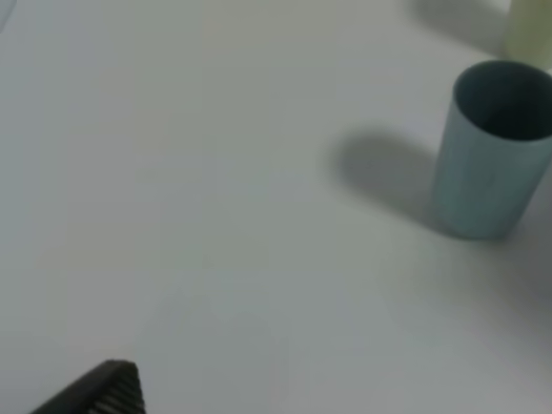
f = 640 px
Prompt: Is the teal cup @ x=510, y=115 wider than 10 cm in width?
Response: no

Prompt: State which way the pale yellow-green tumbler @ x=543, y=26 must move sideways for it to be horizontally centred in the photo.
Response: left

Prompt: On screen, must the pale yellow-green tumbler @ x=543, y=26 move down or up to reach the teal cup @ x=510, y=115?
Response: down

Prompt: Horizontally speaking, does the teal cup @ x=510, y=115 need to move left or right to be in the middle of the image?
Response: left

